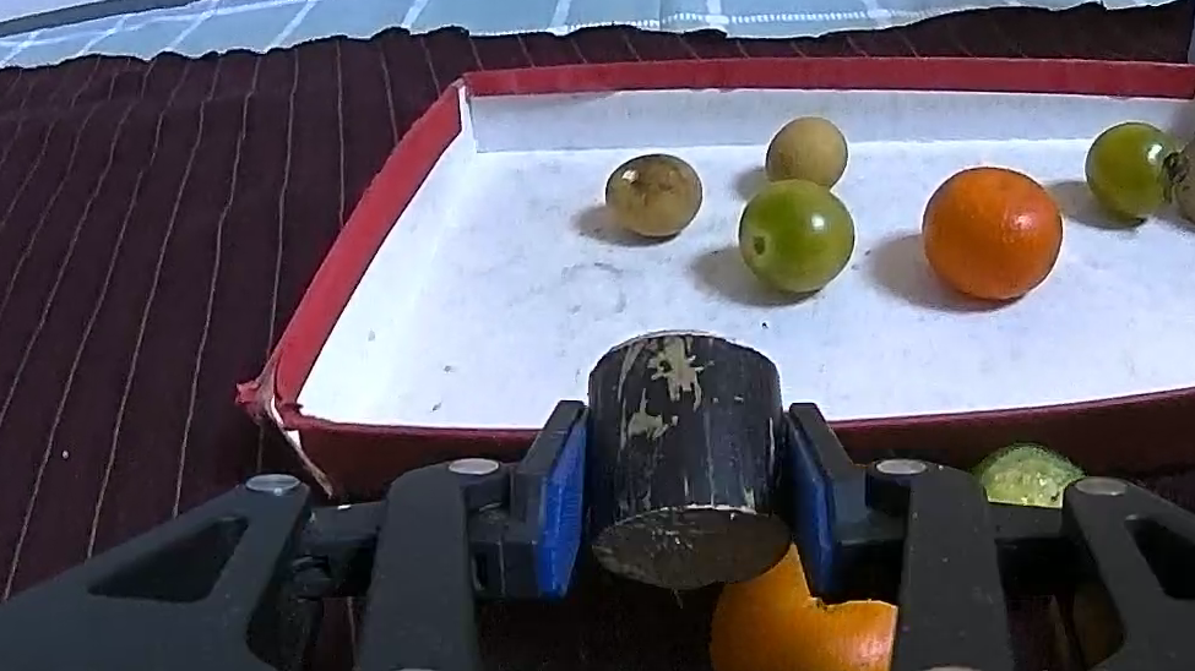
### is the dark cut cylinder closer to the camera than the green fruit at (793, 236) or farther? one word please
Closer.

### The green fruit at (793, 236) stays where it is. Does the dark cut cylinder need to move up or down in the image to get there?
Up.

### Does the green fruit at (793, 236) measure narrower than 10 millimeters? Answer yes or no.
No.

